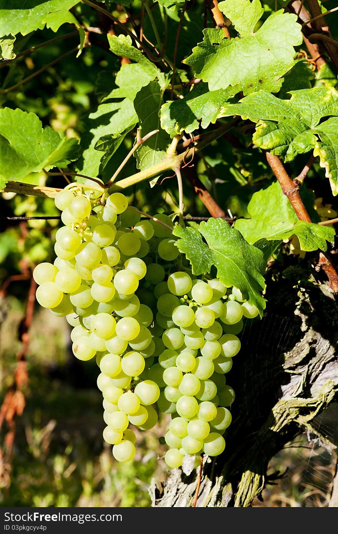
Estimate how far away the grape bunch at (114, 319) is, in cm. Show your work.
Edges: (119, 193), (119, 462)
Real size ≈ 17.0 cm
Size in pixels = 462 − 193 = 269 px
Focal length ≈ 1500 px
Depth = focal length × real size ÷ size in pixels = 1500 × 17.0 ÷ 269 = 94.8 cm
